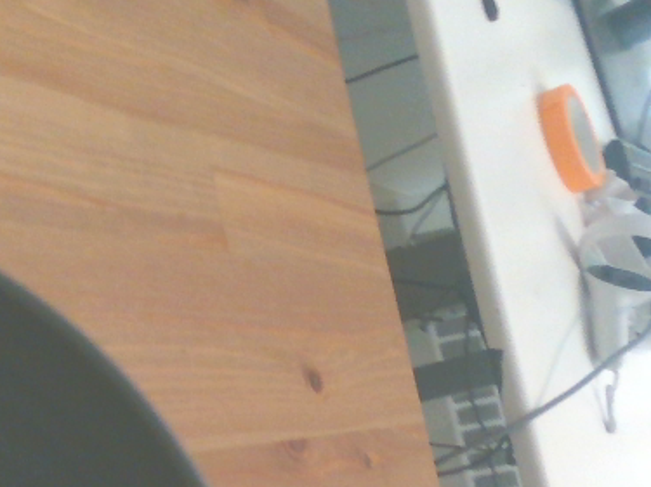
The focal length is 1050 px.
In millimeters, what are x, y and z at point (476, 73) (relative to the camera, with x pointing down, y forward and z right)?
(-148, 942, 131)

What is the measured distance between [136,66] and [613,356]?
587 millimetres

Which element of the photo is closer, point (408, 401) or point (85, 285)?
point (85, 285)

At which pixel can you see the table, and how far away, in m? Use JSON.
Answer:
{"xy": [66, 63], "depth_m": 0.456}

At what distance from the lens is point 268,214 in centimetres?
57.2

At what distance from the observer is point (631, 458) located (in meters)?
1.033

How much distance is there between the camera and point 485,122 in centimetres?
92.0

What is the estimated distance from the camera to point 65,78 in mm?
452

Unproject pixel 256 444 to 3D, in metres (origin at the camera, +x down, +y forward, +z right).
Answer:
(0.096, 0.495, -0.033)

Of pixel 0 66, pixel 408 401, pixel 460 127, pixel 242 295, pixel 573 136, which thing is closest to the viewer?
pixel 0 66

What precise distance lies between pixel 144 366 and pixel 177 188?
10.1cm

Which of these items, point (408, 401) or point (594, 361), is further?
point (594, 361)

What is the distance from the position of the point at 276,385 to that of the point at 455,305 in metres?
0.491

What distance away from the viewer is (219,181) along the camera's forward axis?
537 mm

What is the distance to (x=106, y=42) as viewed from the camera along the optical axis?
48.7 cm

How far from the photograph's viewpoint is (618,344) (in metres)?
1.002

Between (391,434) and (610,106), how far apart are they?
2.899 ft

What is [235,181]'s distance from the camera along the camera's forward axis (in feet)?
1.808
